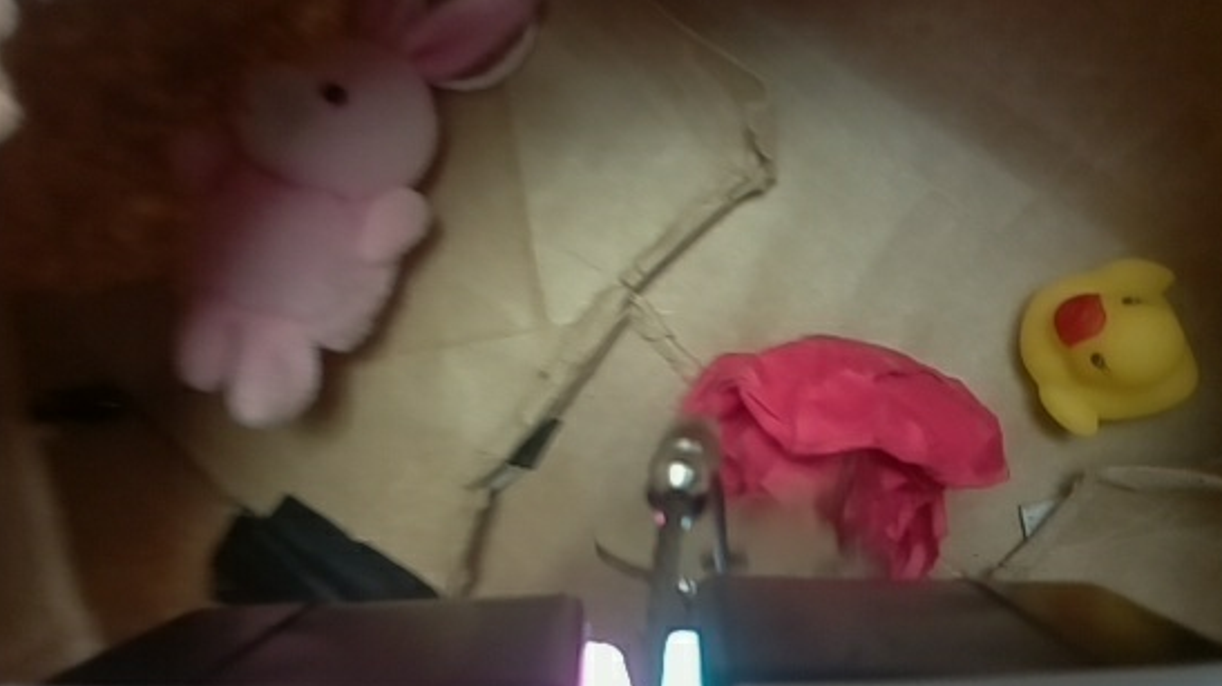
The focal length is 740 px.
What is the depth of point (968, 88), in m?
0.14
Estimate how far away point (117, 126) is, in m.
0.14
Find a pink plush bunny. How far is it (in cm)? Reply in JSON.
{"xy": [331, 177], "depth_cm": 14.0}
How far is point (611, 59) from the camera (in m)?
0.15
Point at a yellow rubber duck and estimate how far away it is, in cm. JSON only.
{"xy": [1109, 345], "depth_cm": 12.5}
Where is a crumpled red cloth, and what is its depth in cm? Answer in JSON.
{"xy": [856, 432], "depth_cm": 11.7}
